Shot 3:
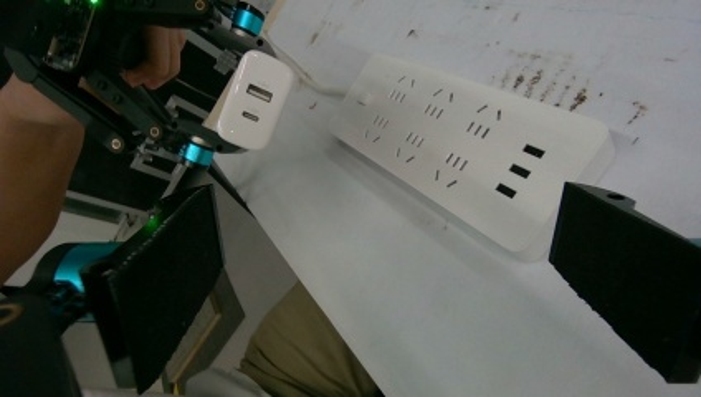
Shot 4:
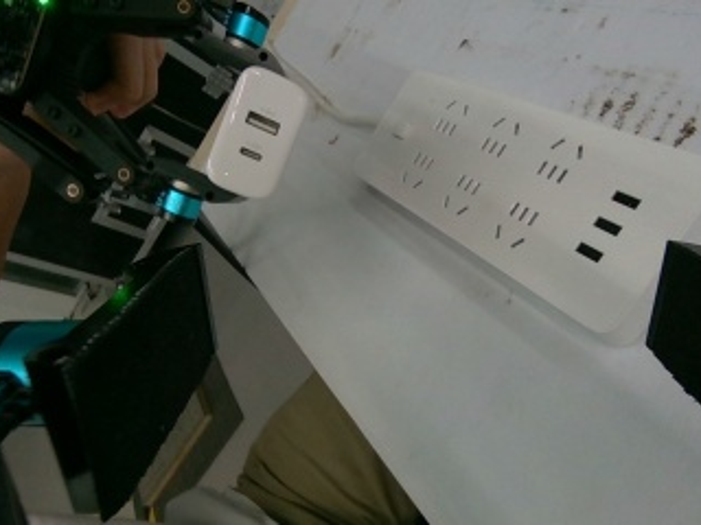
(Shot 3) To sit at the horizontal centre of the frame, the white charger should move right.
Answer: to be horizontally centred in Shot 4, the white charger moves right.
